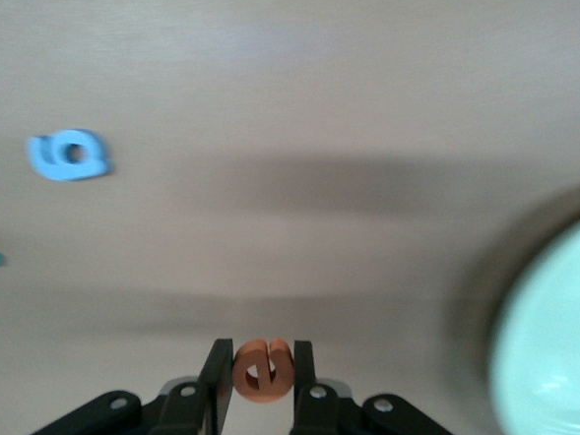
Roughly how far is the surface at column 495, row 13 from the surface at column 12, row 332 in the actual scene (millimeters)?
Straight line: 312 mm.
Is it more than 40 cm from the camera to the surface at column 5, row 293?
no
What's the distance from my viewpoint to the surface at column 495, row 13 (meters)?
The camera is 0.184 m from the surface at column 495, row 13.
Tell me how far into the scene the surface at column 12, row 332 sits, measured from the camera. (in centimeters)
About 21.9 cm from the camera.
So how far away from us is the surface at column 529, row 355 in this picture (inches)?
That's 9.0 in.
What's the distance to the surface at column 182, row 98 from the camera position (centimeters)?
It's 18.9 cm away.
